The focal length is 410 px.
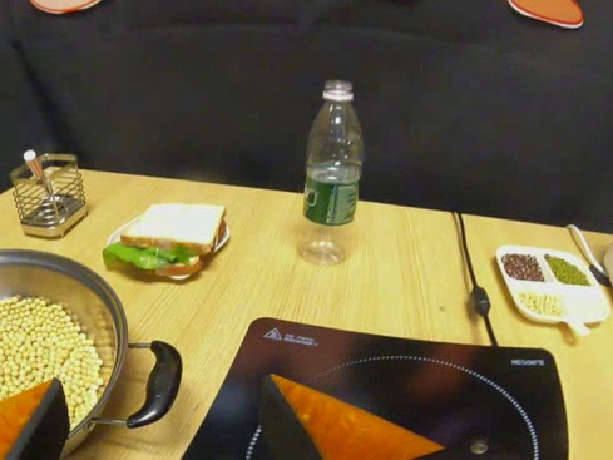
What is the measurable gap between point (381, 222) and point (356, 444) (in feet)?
1.66

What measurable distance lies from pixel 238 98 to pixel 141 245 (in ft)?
1.14

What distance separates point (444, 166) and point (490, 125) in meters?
0.12

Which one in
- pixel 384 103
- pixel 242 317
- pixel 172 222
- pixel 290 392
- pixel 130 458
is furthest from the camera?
pixel 384 103

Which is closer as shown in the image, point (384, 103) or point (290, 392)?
point (290, 392)

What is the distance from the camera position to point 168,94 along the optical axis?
0.64 metres

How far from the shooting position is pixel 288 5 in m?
0.53

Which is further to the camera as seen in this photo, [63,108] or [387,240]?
[63,108]

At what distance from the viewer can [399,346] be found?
300 mm

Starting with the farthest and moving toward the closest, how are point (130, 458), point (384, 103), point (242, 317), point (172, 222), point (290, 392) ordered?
point (384, 103), point (172, 222), point (242, 317), point (130, 458), point (290, 392)

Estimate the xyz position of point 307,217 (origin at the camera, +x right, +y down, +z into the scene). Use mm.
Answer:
(2, -16, 469)

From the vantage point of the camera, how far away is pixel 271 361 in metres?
0.28

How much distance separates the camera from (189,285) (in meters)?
0.44

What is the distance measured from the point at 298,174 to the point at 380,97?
21.5 centimetres

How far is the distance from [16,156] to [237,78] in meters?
0.58

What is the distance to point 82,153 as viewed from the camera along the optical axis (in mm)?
733

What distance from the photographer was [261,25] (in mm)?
552

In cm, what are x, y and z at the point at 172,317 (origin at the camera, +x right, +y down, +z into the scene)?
(-13.3, 10.4, 38.6)

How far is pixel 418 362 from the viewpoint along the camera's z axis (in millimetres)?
285

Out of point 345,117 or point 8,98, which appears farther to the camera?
point 8,98

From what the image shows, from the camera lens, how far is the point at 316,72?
1.951ft

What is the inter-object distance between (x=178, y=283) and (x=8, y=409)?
0.35 m

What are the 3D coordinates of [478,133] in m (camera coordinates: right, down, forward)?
(0.298, -0.167, 0.607)
